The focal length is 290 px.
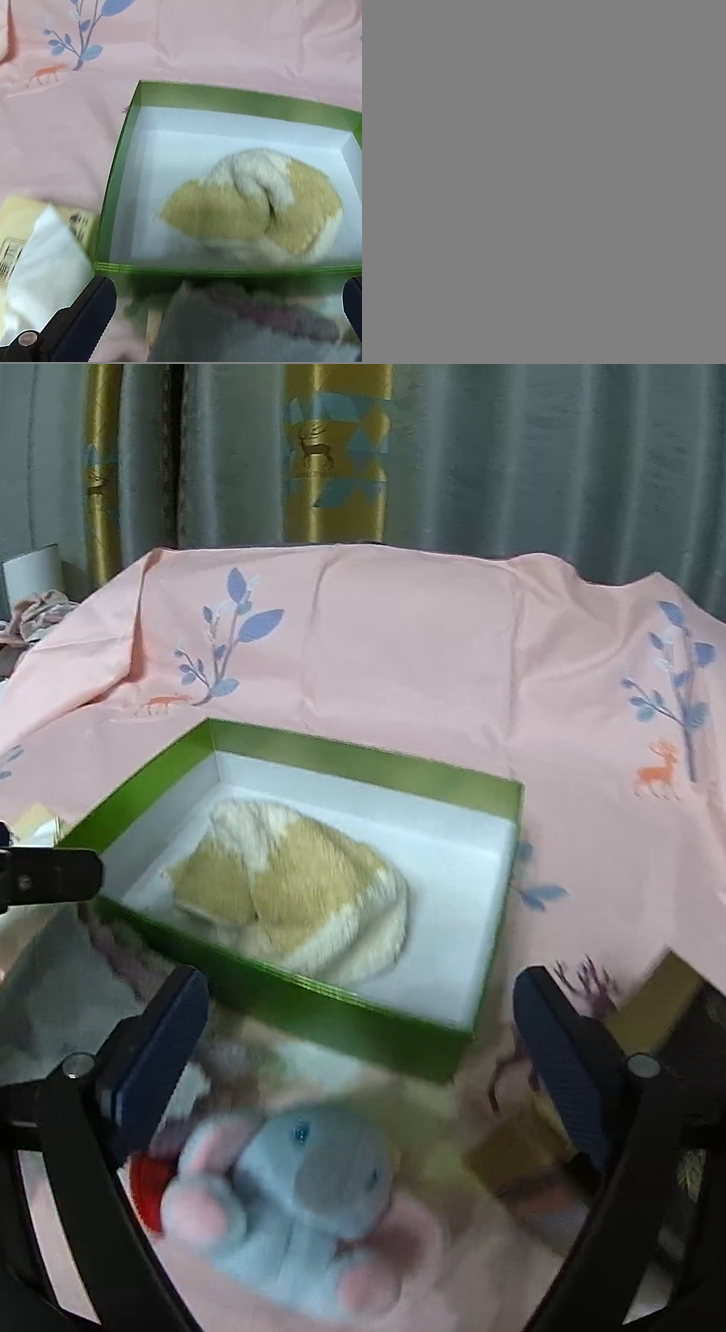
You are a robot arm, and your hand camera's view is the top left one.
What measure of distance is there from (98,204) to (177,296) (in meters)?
0.150

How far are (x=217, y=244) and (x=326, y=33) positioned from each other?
17.94 inches

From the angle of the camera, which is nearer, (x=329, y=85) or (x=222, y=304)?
(x=222, y=304)

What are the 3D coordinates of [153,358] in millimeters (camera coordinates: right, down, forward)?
(-19, 97, 137)

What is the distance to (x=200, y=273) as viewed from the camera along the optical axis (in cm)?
16.5

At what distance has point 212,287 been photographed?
0.542 feet

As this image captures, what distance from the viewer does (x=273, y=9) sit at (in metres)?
0.418

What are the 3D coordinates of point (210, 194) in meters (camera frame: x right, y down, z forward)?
(0.024, 0.011, 0.234)

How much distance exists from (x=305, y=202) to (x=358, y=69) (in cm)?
40.1

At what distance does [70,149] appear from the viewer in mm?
310

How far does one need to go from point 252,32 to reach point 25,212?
432mm

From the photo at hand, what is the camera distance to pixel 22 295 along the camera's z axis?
15.6 cm

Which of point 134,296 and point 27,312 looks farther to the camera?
point 134,296

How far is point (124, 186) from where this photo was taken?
0.803 feet

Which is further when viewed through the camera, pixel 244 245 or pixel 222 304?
pixel 244 245

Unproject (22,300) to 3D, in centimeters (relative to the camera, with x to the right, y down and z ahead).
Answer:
(-10.7, 7.4, 15.5)

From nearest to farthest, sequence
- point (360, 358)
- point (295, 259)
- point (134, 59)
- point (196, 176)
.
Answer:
point (360, 358)
point (295, 259)
point (196, 176)
point (134, 59)

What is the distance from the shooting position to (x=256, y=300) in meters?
0.168

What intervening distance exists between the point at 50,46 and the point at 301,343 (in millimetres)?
539

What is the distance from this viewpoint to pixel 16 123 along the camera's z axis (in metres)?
0.330

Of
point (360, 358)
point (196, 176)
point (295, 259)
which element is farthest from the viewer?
point (196, 176)

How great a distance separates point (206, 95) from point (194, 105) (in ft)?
0.059

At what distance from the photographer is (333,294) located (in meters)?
0.214
